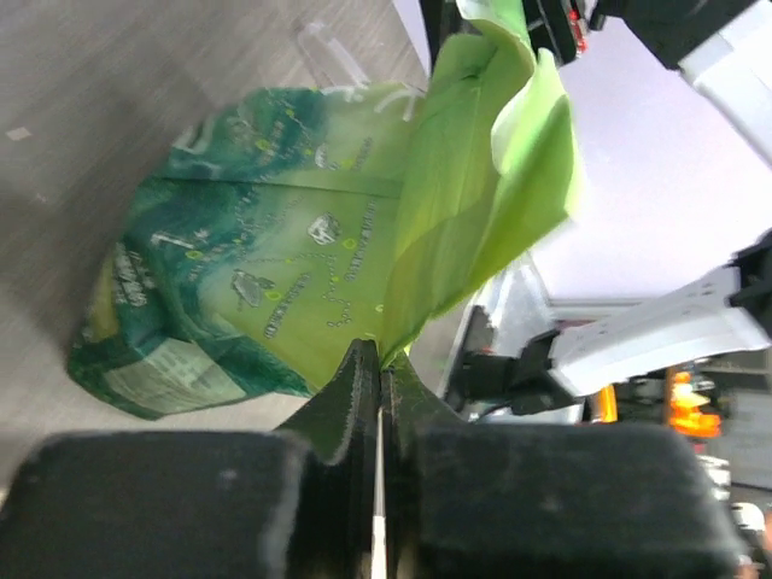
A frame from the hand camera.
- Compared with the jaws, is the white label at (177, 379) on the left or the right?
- Left.
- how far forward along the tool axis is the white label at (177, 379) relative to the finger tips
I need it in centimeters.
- 3 centimeters.
